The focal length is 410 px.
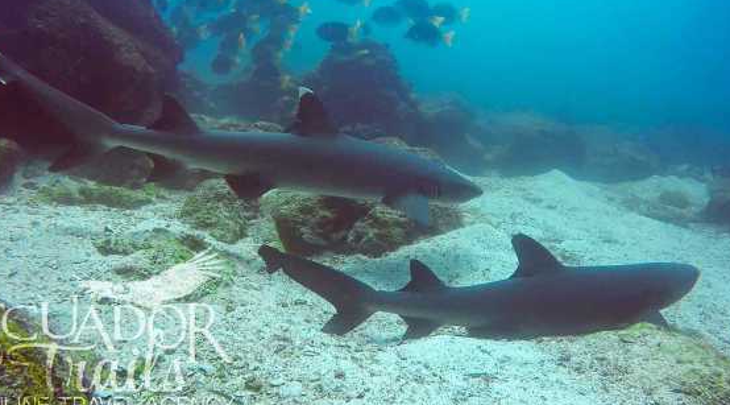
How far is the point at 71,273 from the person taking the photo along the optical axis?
367 cm

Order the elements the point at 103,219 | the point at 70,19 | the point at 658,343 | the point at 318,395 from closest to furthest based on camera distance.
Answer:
the point at 318,395
the point at 658,343
the point at 103,219
the point at 70,19

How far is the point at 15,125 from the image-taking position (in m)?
8.05

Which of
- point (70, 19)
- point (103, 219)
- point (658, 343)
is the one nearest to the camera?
point (658, 343)

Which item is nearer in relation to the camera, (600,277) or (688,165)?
(600,277)

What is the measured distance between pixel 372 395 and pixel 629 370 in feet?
6.69

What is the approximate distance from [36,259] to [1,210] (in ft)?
6.36

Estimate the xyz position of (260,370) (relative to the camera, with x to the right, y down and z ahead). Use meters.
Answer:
(-0.71, 1.15, 2.92)

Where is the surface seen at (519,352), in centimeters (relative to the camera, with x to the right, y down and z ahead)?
(134, 130, 354)

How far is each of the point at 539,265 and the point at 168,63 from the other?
12.0 m

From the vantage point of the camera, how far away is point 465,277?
212 inches

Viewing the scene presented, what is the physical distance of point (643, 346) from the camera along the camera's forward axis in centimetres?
346

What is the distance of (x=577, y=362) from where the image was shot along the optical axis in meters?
3.40

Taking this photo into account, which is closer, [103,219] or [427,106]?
[103,219]

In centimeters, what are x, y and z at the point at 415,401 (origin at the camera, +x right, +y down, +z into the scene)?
(34, 131, 274)

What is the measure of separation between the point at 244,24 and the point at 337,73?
469cm

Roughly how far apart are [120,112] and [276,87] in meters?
10.6

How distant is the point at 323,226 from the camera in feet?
20.2

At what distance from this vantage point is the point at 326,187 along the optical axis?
15.9ft

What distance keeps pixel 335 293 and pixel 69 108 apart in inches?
132

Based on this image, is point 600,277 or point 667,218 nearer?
point 600,277

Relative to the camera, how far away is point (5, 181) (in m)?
6.81

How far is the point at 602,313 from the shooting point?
141 inches
